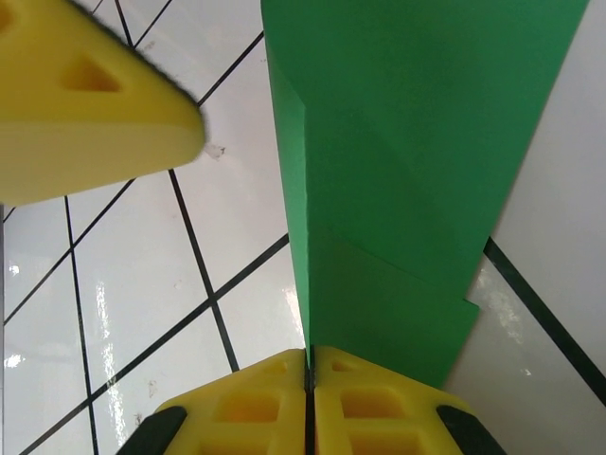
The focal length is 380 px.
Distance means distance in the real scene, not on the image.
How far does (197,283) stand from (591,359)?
5.57 inches

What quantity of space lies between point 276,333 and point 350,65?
0.312ft

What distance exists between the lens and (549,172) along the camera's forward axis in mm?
100

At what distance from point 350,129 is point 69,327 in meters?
0.21

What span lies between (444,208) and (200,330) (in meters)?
0.11

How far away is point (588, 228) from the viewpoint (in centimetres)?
9.2

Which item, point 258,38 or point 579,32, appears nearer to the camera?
point 579,32

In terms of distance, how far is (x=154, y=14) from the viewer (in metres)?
0.25

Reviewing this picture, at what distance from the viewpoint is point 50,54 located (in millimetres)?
44

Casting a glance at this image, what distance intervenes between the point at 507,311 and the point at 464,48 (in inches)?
3.01

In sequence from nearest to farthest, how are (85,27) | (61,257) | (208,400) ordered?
(85,27), (208,400), (61,257)

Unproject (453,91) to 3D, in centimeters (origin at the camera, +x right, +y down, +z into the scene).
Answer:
(4.4, -4.1, 10.9)

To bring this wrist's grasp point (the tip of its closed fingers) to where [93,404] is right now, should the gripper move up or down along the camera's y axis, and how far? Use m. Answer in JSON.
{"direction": "down", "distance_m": 0.056}

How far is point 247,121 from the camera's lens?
17.4 cm

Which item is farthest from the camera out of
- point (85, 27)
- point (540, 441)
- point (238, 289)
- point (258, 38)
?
point (258, 38)

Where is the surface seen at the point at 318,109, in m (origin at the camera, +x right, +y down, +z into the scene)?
(0.005, -0.038, 0.115)

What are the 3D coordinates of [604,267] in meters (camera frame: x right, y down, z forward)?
(0.073, 0.009, 0.089)

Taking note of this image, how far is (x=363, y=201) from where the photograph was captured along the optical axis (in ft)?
0.36

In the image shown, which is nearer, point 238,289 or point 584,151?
point 584,151

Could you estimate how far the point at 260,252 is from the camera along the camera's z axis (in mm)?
152

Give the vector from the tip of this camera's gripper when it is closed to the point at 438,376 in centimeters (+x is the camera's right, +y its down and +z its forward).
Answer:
(3.5, 0.5, 0.9)

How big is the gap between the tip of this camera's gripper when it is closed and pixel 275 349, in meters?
0.05

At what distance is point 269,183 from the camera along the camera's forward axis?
15.7 centimetres

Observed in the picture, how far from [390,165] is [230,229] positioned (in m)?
0.08

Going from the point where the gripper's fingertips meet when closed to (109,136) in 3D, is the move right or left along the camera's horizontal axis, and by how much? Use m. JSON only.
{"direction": "left", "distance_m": 0.028}

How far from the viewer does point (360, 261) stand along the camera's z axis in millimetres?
108

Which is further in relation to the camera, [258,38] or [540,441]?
[258,38]
